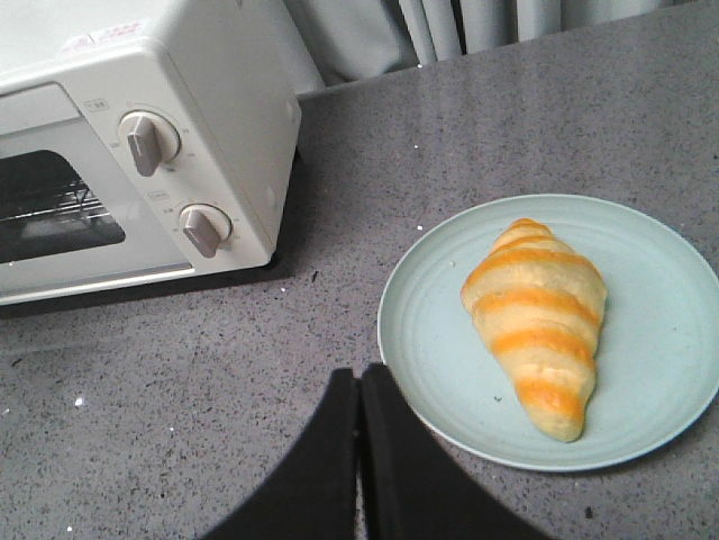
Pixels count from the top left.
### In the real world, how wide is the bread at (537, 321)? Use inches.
3.1 inches.

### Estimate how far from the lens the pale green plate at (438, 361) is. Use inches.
13.9 inches.

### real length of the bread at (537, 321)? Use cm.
11.4 centimeters.

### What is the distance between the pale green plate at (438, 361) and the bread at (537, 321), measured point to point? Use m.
0.073 meters.

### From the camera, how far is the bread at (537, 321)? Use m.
0.309 meters.

